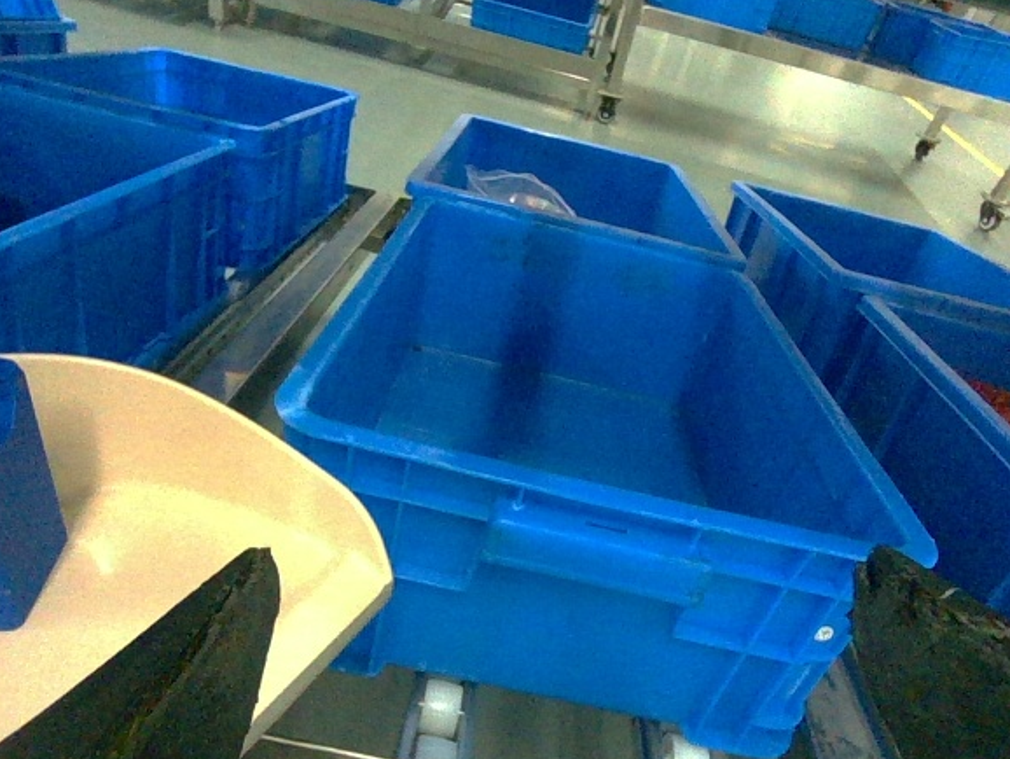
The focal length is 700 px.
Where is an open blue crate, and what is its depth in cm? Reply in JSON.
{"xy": [605, 436], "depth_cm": 67.5}
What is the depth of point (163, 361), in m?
0.637
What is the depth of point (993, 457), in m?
0.478
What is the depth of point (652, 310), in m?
0.700
